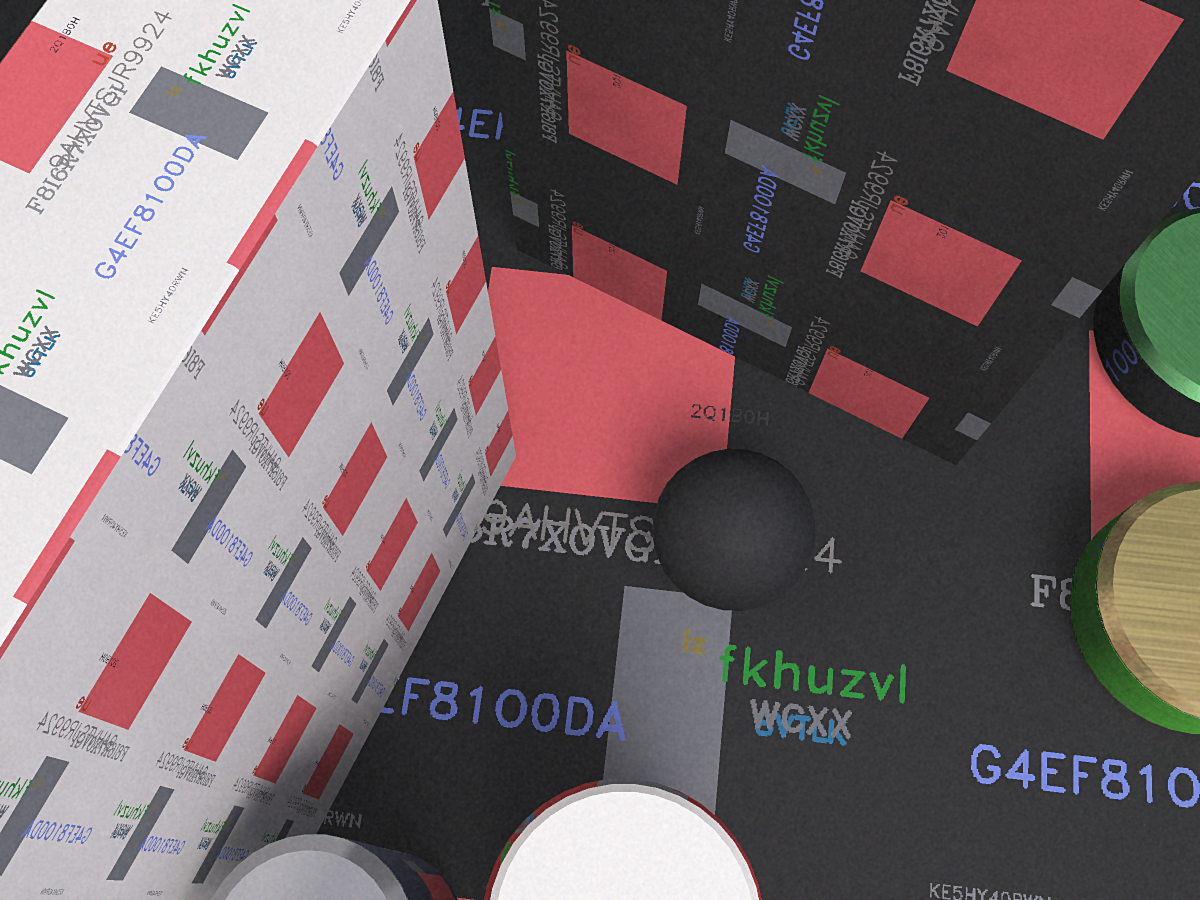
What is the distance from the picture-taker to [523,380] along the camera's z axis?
504 mm

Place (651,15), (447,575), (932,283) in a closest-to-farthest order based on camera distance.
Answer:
(651,15) < (932,283) < (447,575)

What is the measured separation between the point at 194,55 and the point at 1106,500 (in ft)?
1.250

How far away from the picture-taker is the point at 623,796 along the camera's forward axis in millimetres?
313

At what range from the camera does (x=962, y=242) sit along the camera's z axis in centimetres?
36.4

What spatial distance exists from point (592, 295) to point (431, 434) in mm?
165

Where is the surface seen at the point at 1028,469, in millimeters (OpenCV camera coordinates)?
(163, 7, 493)

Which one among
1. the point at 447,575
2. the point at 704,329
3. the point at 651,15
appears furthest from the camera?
the point at 704,329

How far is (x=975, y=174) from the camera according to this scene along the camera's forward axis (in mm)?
335

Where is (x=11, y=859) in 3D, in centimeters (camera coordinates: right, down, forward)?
(-10.4, 7.2, 22.8)

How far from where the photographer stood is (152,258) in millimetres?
214

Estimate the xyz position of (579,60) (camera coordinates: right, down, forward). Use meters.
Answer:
(-0.006, -0.114, 0.380)

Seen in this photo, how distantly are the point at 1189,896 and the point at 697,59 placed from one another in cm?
32.5

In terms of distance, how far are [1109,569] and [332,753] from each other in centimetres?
26.9

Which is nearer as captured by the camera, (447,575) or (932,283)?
(932,283)

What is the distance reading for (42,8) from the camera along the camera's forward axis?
23.0 cm

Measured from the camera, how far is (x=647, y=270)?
47.9 cm

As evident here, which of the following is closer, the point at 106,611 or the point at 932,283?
the point at 106,611

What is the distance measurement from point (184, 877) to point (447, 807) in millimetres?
135

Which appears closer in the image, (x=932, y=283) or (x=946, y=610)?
(x=932, y=283)

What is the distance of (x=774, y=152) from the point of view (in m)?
0.372

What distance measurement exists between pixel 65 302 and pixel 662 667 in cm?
29.7

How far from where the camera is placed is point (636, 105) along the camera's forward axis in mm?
386
